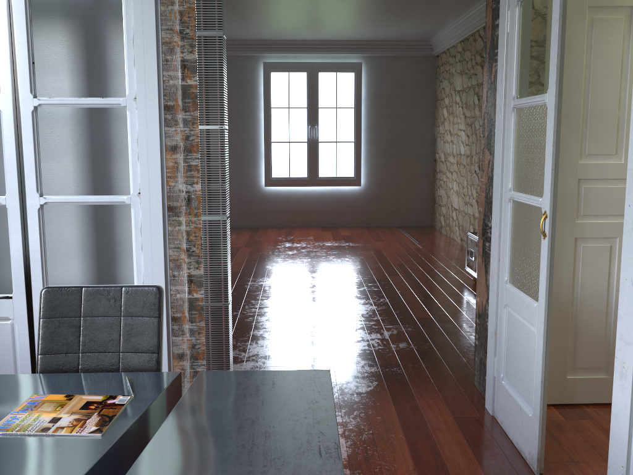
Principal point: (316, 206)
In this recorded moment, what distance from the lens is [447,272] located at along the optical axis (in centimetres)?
596

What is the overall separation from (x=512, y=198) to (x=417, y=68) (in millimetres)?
6684

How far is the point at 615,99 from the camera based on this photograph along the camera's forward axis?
9.08 ft

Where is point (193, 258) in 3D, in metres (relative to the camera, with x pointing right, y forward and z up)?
(-0.56, 2.48, -0.24)

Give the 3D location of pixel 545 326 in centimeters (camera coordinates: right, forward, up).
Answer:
(95, 226, -50)

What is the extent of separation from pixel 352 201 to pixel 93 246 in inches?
257

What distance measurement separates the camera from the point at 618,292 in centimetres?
289

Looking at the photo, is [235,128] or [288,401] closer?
[288,401]

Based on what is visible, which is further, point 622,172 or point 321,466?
point 622,172

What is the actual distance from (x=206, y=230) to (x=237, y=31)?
6106 millimetres

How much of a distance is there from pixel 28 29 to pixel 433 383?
9.16 ft

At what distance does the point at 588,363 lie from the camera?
9.63 ft

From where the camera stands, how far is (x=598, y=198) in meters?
2.83

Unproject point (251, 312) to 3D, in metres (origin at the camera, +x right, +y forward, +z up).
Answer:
(-0.54, 4.58, -0.89)

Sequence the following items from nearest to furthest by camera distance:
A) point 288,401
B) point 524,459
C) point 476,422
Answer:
point 288,401 → point 524,459 → point 476,422

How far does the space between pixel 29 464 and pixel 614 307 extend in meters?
2.77

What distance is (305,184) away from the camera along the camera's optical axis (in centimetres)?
893

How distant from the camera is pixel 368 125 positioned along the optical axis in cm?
896

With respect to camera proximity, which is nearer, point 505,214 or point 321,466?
point 321,466

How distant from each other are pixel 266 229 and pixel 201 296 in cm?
636

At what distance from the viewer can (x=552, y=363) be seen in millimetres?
2924

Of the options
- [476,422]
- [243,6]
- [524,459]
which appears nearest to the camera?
[524,459]

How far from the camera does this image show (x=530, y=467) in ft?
7.86
